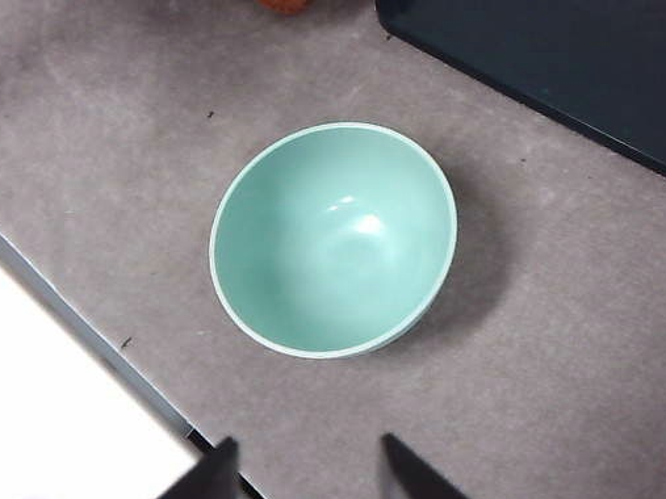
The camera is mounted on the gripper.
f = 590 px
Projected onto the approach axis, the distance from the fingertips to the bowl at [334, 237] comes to 225 millimeters.
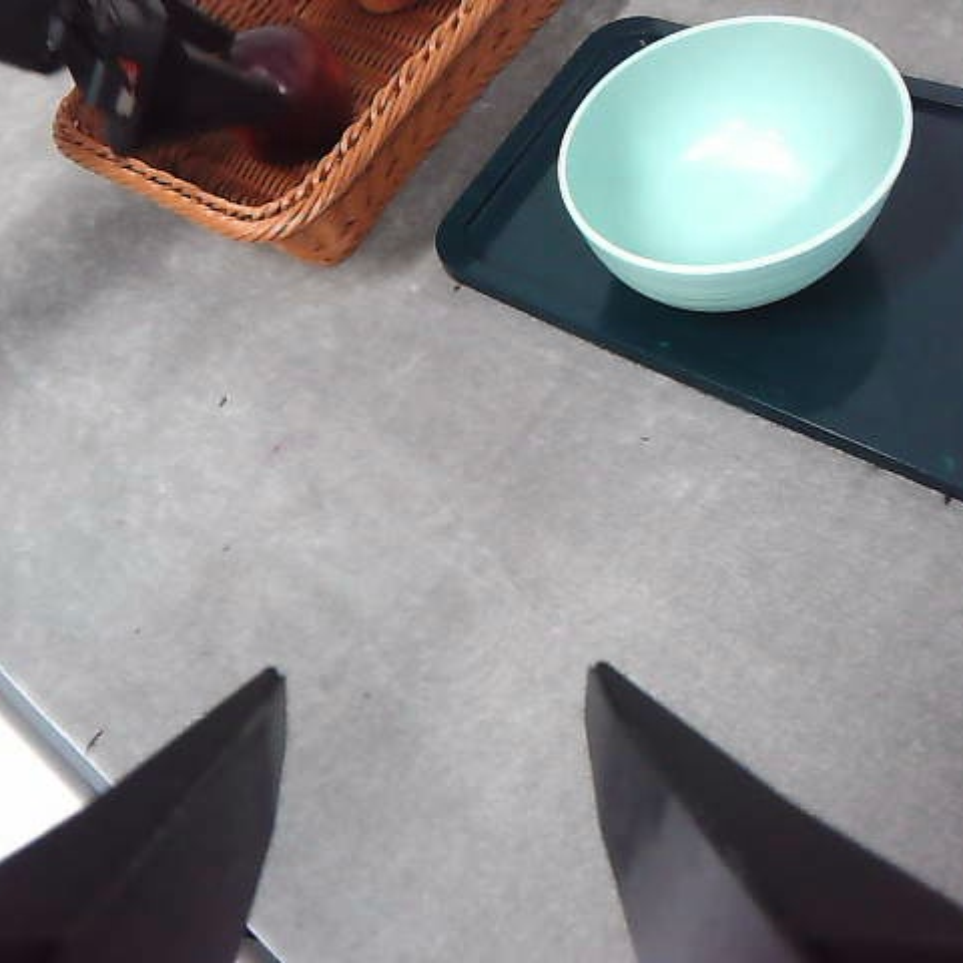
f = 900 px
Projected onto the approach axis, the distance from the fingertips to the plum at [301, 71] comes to 373 millimeters.
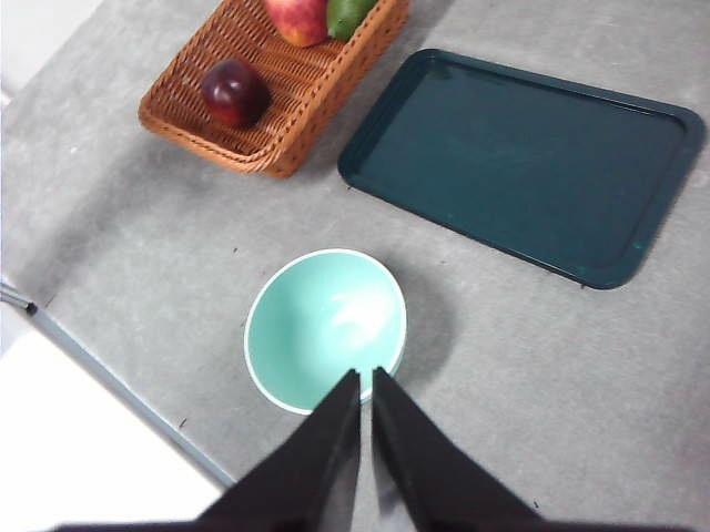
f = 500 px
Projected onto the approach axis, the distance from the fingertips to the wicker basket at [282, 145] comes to 331 millimeters.
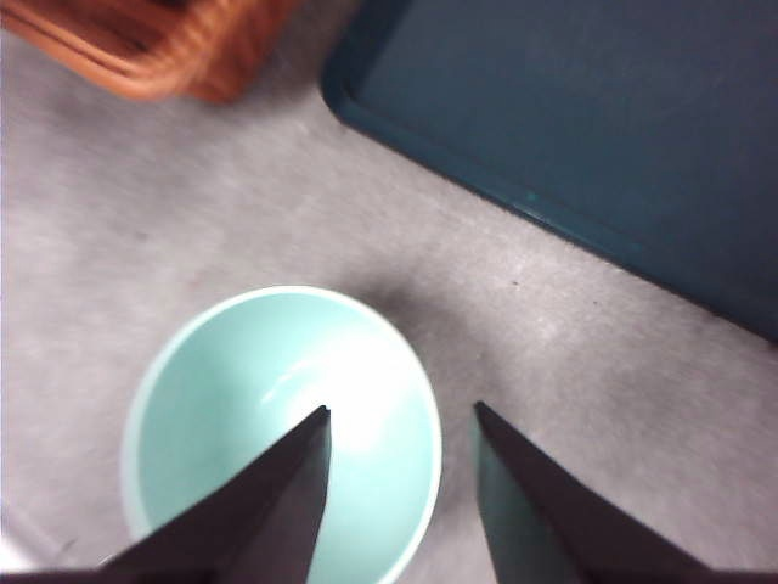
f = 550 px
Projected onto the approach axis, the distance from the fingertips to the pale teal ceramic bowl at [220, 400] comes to 102 millimeters.
